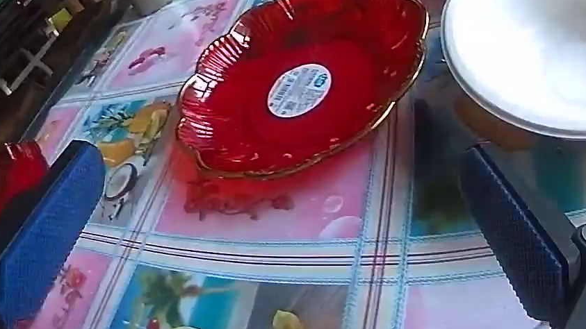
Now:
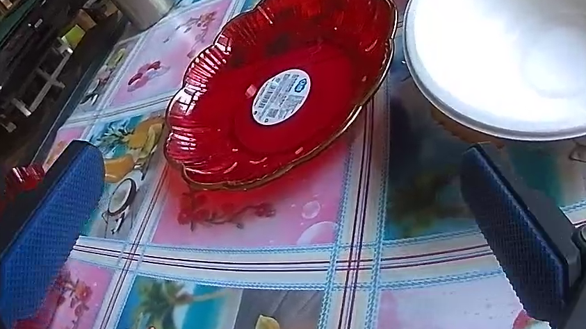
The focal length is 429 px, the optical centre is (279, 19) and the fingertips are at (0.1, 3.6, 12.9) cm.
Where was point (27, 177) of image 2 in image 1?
[17, 156]
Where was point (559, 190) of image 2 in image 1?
[581, 192]
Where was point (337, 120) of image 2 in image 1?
[362, 116]
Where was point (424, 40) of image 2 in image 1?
[462, 40]
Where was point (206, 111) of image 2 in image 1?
[222, 100]
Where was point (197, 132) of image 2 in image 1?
[213, 121]
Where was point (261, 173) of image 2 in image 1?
[280, 165]
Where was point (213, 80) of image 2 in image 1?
[229, 69]
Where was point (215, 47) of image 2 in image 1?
[230, 36]
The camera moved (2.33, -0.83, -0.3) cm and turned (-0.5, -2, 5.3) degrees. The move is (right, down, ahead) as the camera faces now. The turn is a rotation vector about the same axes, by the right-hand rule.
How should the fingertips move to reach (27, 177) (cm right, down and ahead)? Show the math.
In image 1: (17, 156)
Lens distortion: too large to triangulate
Estimated depth ≈ 26.9 cm
Right of the camera ≈ -19.2 cm
Down from the camera ≈ 12.0 cm
Offset = (right, down, depth) - fingertips = (-19.2, 12.0, 26.9) - (0.1, 3.6, 12.9) = (-19.3, 8.4, 14.0) cm
Between the fingers? no
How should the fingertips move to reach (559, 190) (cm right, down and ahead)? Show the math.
In image 1: (581, 192)
Lens distortion: too large to triangulate
Estimated depth ≈ 12.0 cm
Right of the camera ≈ 10.0 cm
Down from the camera ≈ 6.1 cm
Offset = (right, down, depth) - fingertips = (10.0, 6.1, 12.0) - (0.1, 3.6, 12.9) = (9.9, 2.5, -0.9) cm
Between the fingers? no
